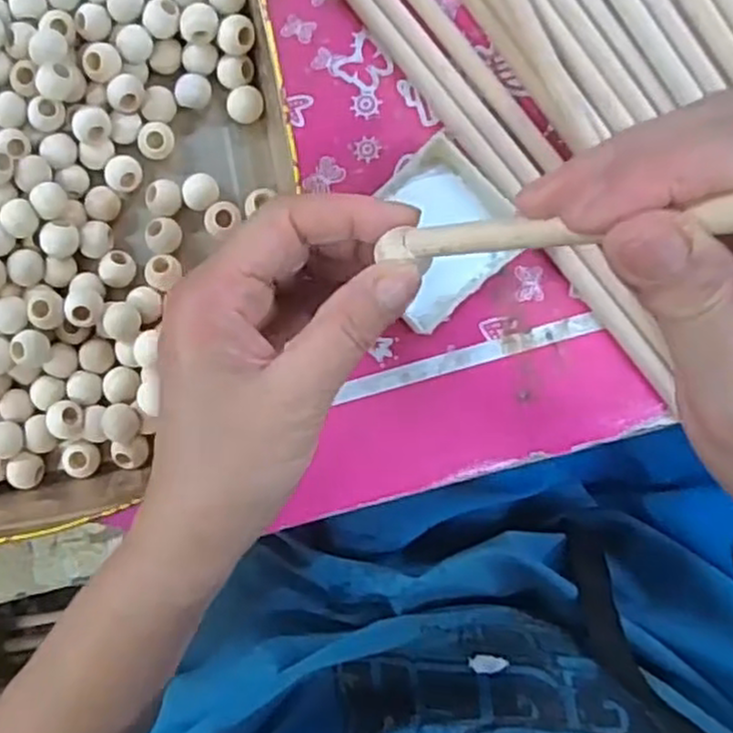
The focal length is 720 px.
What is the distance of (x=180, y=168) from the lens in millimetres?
366

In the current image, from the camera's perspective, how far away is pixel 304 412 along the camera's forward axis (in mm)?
243

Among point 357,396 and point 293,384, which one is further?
point 357,396

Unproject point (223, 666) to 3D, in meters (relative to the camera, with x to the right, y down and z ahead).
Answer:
(-0.090, 0.178, 0.438)

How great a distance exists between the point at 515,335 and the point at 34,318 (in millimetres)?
244

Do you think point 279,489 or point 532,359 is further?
point 532,359

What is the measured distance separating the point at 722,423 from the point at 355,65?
258 millimetres

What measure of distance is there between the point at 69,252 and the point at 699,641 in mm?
396

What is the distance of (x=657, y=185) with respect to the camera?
7.70 inches

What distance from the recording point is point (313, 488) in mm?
374

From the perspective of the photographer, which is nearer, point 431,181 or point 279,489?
point 279,489

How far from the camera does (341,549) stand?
0.433 meters

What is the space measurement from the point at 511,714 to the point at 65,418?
253mm

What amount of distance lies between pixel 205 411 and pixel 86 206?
173 mm

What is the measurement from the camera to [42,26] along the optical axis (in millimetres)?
321

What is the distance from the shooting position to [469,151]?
0.382m

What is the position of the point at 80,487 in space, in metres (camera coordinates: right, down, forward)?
(-0.147, 0.062, 0.351)

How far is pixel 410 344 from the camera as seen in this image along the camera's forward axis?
1.272ft

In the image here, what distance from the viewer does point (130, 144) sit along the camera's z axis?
35.3 cm

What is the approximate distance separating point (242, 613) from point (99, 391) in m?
0.165

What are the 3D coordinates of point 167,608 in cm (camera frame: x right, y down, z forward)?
(-7.0, 8.3, 24.7)
